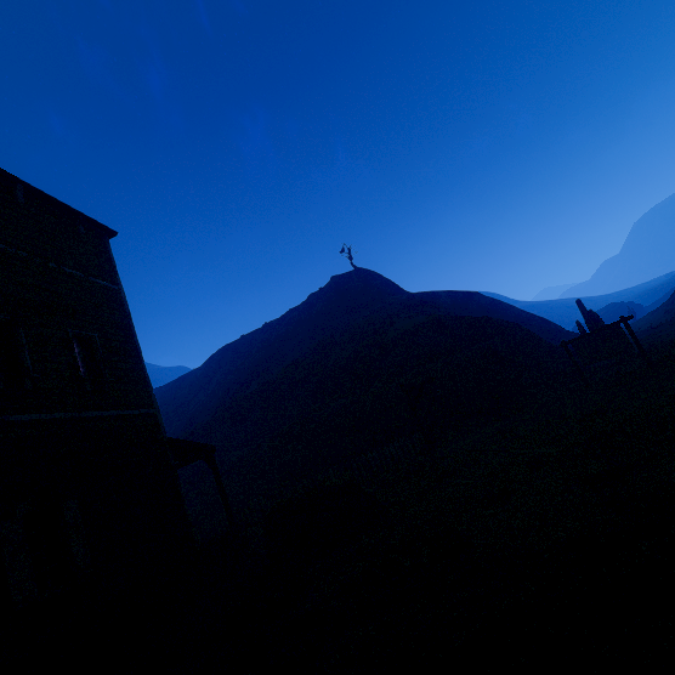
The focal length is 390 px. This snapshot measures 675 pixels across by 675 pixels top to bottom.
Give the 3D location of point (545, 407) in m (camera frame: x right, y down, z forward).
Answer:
(8.75, 2.93, 16.00)

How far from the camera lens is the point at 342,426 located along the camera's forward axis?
20.1 meters

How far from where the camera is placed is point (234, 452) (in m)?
27.1

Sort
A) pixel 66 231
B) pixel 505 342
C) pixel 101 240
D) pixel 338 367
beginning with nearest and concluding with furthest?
1. pixel 66 231
2. pixel 101 240
3. pixel 505 342
4. pixel 338 367

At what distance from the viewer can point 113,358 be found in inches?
420

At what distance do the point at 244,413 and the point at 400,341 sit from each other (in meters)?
14.3

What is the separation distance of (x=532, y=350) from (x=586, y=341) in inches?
248

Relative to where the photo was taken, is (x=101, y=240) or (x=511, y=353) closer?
(x=101, y=240)

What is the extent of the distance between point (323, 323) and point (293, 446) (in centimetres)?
2482

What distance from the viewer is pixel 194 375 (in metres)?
61.1

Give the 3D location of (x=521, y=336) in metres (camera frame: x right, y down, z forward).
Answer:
(11.19, -0.04, 23.19)

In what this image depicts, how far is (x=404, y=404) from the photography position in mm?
19418

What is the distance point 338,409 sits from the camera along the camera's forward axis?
21.1m

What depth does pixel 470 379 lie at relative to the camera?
1957 cm

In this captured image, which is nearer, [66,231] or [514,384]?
[66,231]

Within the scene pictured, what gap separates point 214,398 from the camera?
140 feet

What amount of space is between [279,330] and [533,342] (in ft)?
107

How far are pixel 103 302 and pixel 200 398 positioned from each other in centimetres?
4324

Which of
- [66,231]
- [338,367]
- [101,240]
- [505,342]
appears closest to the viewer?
[66,231]

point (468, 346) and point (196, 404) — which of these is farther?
point (196, 404)

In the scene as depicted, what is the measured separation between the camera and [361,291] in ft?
154

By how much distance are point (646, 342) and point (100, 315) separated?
28.9m

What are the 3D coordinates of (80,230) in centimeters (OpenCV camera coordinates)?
(-744, -312, 1155)
